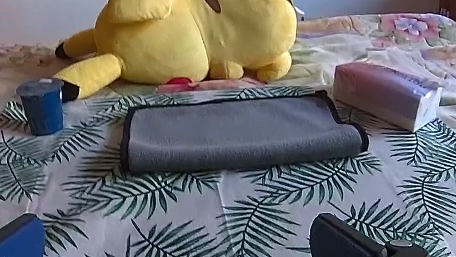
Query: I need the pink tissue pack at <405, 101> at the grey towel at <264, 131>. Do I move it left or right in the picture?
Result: left
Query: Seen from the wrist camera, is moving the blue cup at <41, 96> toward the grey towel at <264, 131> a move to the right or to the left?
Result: right
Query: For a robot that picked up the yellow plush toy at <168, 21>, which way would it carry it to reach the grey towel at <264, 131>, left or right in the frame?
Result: right
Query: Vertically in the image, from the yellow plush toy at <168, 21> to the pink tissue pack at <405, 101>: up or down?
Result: down
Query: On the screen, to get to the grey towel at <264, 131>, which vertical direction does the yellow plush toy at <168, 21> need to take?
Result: down
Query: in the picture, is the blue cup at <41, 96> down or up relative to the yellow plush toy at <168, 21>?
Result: down
